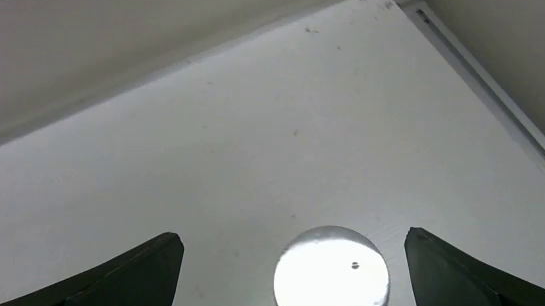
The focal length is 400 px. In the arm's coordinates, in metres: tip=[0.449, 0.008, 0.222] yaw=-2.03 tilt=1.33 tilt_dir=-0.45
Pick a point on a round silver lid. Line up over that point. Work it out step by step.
Round silver lid: at (331, 286)
Where the gripper would land: (303, 272)
Error right in the picture: about 0.013 m
Error up in the picture: about -0.007 m
Picture right, in the arm's axes = (cos(yaw), sin(yaw)) = (cos(-2.03), sin(-2.03)) = (-0.443, -0.896)
Picture up, in the arm's axes = (-sin(yaw), cos(yaw)) = (0.896, -0.443)
Move = error right * picture right + error up * picture up = 0.013 * (-0.443, -0.896) + (-0.007) * (0.896, -0.443) = (-0.012, -0.009) m
New position = tip + move = (0.449, 0.008) + (-0.012, -0.009) = (0.437, -0.001) m
Distance to move = sqrt((-0.012)^2 + (-0.009)^2) = 0.015 m
Lined up before moving (within 0.02 m)? 0.015 < 0.02, so yes
